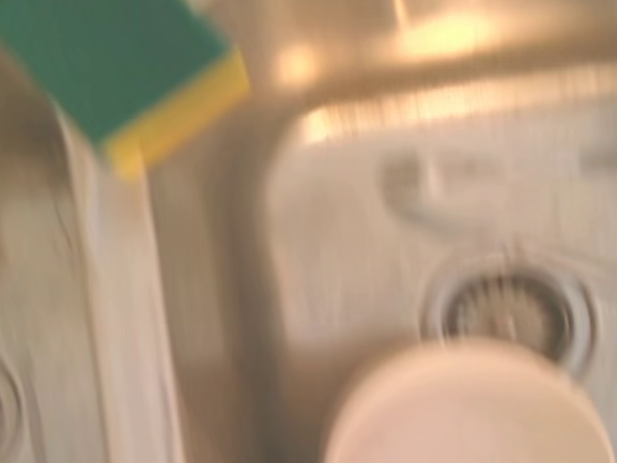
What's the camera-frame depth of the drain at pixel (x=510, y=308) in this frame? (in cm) about 46.7 centimeters
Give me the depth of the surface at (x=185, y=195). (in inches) about 18.6 inches
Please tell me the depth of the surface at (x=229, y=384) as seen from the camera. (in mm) about 466 millimeters
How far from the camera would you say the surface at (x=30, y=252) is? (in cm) about 47.2 centimeters
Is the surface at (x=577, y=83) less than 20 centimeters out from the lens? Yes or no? no
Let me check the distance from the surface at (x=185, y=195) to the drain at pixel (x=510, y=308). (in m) about 0.252 meters
